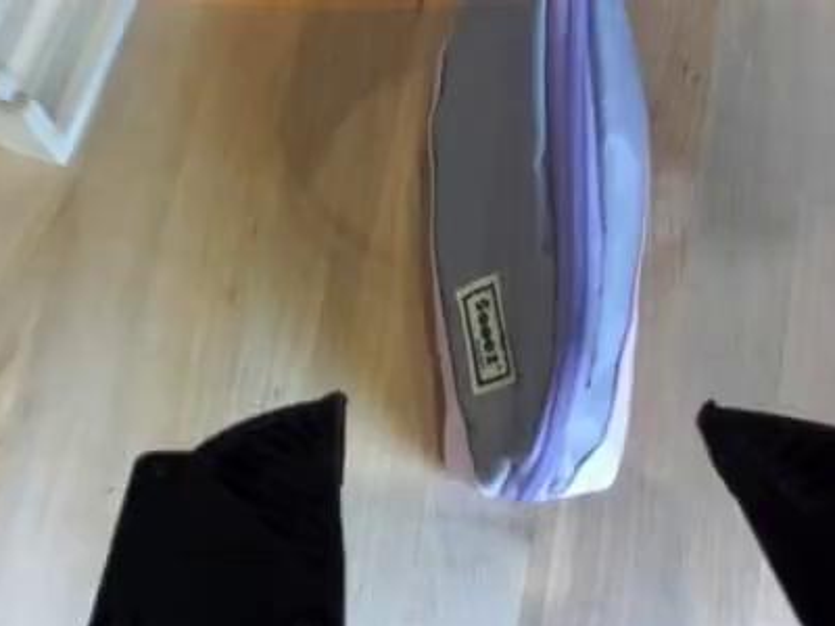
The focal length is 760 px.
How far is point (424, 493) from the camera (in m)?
0.32
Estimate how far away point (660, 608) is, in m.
0.31
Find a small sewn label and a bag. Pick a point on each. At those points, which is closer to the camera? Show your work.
Small sewn label: at (479, 293), depth ≈ 28.6 cm
Bag: at (539, 117), depth ≈ 24.8 cm
Depths: 24.8 < 28.6
Closer: bag
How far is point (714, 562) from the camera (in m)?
0.31
